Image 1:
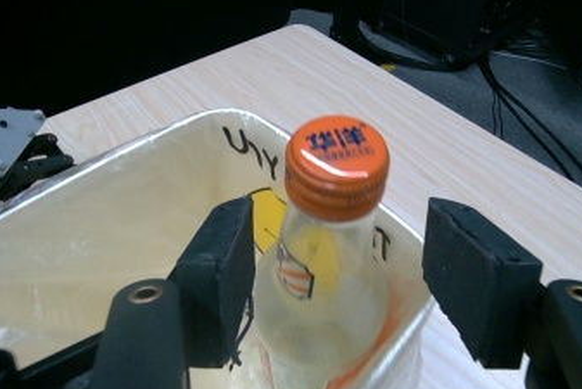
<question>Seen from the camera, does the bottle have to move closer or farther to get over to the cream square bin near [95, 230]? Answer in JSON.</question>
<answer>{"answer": "farther"}</answer>
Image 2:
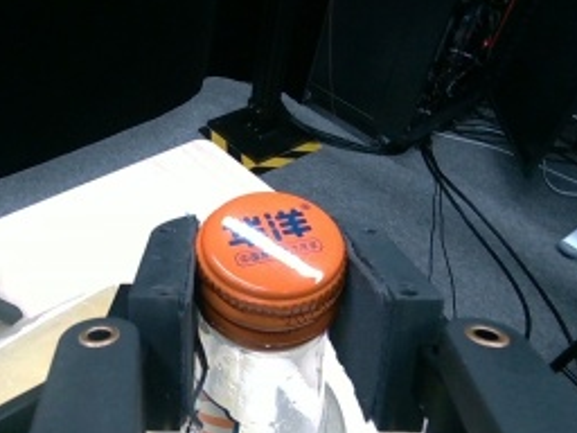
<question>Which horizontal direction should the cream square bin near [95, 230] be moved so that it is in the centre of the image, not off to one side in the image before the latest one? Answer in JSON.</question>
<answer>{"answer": "right"}</answer>
